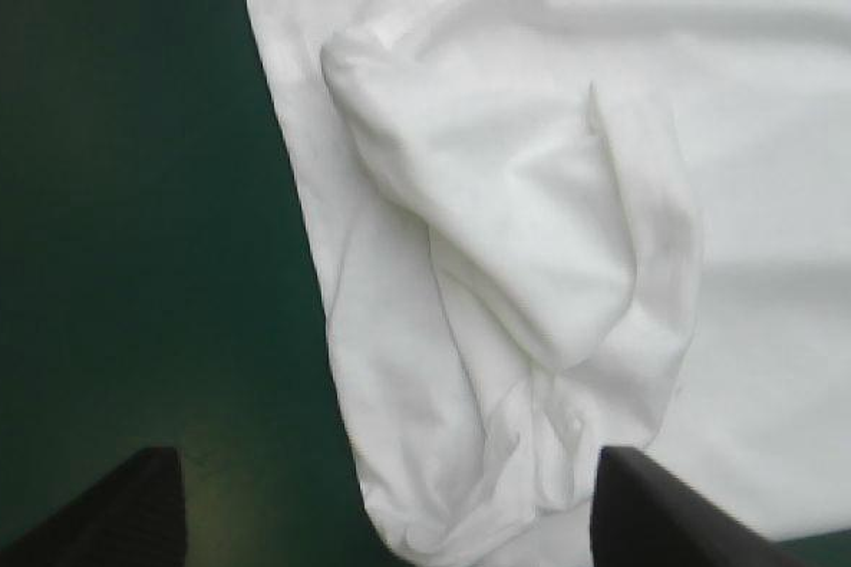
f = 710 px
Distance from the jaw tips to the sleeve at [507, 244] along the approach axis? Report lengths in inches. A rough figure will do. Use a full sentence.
Along where the gripper points, the separation between its tips and the sleeve at [507, 244] is 6 inches.

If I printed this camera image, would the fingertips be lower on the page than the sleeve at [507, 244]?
Yes.

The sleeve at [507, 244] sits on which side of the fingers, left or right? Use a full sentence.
The sleeve at [507, 244] is positioned to the gripper's right.

